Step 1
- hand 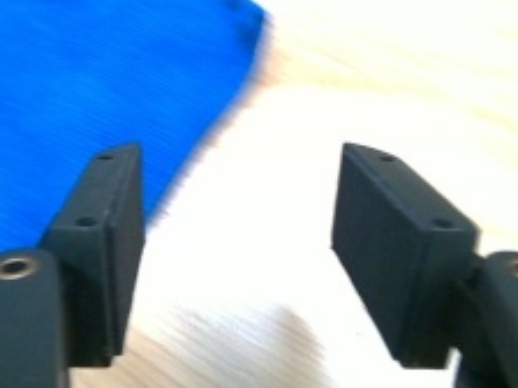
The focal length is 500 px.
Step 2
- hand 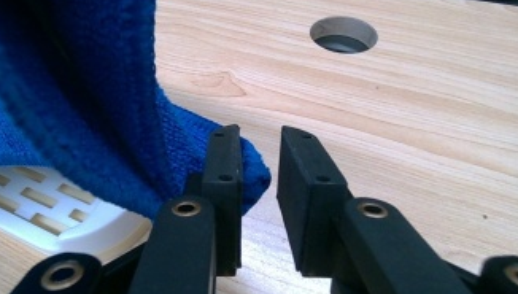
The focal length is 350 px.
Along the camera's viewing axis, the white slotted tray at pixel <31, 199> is 156mm out.
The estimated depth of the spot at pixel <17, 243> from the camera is 156mm.
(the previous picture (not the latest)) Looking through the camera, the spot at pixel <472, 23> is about 198mm away.
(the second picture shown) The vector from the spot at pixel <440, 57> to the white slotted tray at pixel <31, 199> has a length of 267mm.
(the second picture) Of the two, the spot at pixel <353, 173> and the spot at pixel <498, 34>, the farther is the spot at pixel <498, 34>.
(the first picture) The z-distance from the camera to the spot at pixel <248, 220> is 140mm.
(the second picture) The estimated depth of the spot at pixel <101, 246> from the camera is 142mm.
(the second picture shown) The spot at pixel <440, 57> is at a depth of 249mm.
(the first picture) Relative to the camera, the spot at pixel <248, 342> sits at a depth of 122mm.
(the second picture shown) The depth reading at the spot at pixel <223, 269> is 82mm.
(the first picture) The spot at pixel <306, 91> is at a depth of 169mm.
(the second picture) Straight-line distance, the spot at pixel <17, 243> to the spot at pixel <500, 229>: 227mm.
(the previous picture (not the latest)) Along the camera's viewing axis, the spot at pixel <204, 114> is 156mm out.
